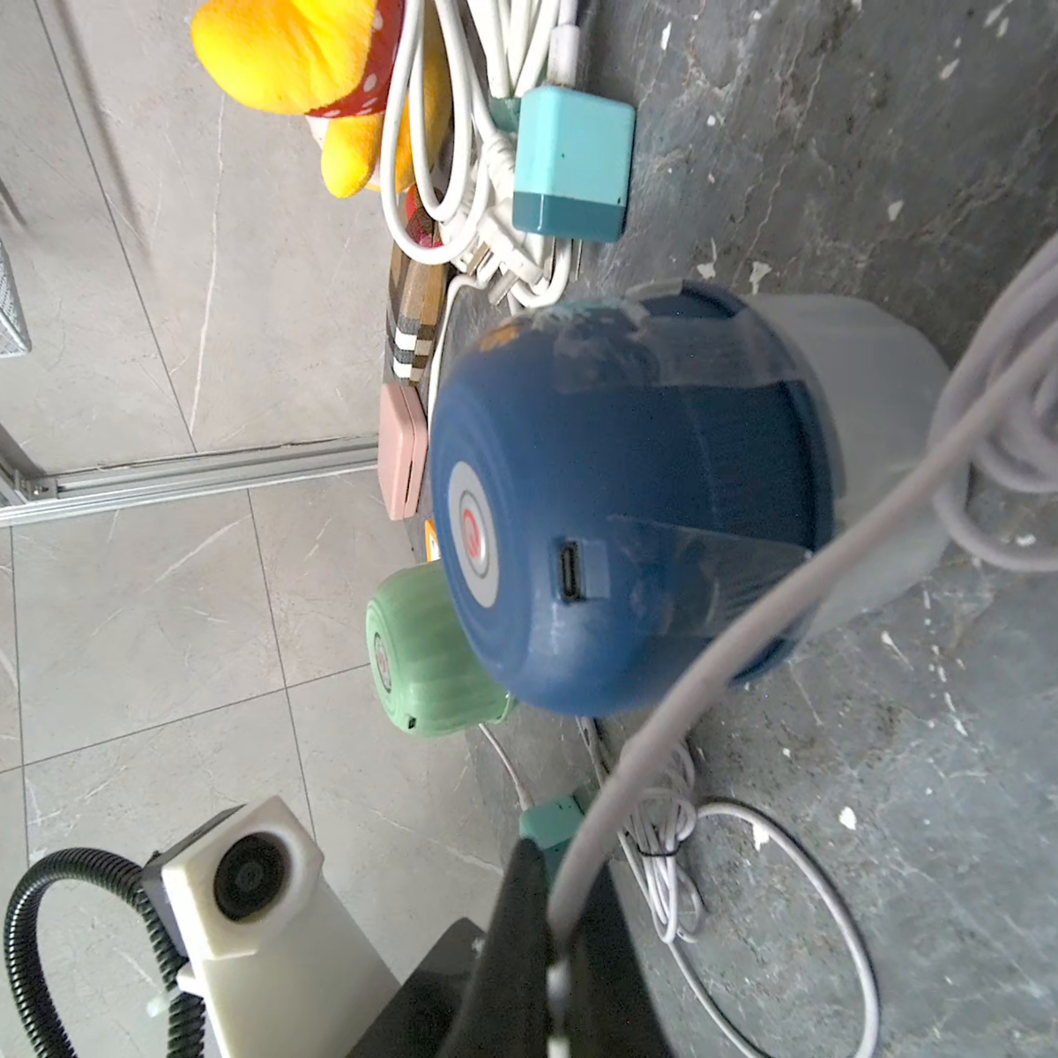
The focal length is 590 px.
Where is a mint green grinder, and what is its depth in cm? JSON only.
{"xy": [438, 692], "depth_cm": 27.7}
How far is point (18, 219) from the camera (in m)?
0.46
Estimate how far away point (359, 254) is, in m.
0.59
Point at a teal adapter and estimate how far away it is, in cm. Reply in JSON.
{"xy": [574, 126], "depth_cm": 20.8}
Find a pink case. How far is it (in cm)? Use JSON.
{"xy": [403, 431], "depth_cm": 55.6}
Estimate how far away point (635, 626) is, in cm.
10.2
